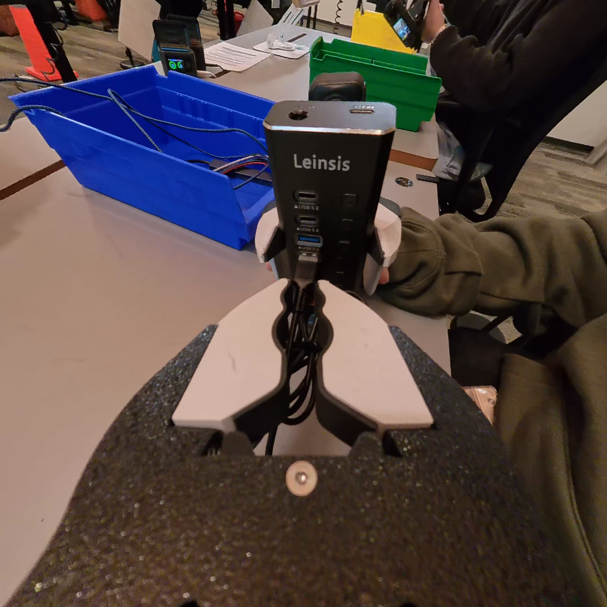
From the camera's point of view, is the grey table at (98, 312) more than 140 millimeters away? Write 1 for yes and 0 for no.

1

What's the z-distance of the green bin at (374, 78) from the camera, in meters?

0.539 meters

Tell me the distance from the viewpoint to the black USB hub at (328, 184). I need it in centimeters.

11.4 centimeters

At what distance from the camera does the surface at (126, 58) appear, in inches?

113.4 inches

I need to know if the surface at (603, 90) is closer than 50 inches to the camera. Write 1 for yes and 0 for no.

0

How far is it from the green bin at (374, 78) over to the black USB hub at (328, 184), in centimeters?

61.5 centimeters

